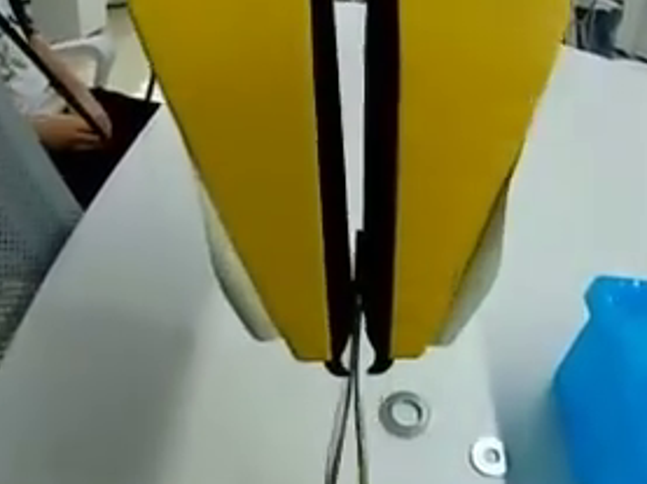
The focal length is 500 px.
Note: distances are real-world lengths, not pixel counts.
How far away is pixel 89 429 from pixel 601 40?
2616 mm

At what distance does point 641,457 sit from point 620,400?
22mm

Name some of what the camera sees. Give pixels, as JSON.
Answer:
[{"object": "thin metal tweezers", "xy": [346, 445]}]

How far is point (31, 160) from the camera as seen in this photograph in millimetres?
224

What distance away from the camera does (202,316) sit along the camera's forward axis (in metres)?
0.201

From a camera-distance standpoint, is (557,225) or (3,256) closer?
(3,256)

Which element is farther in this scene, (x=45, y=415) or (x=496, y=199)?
(x=45, y=415)

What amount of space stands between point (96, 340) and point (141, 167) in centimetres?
13.5

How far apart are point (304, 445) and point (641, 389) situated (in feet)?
0.371

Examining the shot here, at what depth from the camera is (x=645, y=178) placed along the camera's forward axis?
351 millimetres

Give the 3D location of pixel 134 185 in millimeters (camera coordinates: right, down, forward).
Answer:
(-110, -35, 274)

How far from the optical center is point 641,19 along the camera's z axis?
11.239 feet

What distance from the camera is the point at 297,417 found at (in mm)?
169

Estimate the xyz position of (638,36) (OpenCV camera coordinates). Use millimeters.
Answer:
(2762, -1949, 3514)

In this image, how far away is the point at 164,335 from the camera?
19.2cm

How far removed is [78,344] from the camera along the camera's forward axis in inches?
7.24

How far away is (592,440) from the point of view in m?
0.144

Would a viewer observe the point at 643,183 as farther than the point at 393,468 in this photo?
Yes
